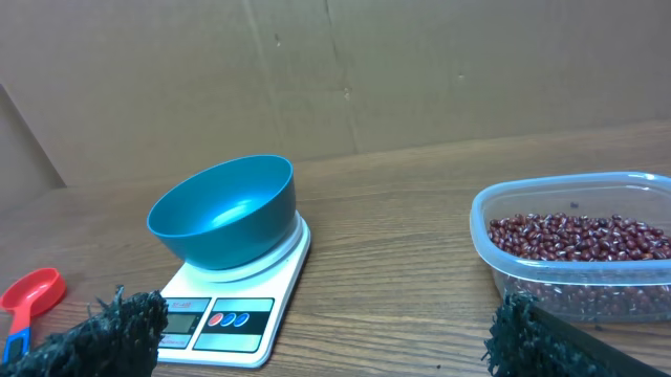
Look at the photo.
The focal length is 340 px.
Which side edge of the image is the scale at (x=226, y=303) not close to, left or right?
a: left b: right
b
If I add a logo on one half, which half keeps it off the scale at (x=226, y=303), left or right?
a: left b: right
b
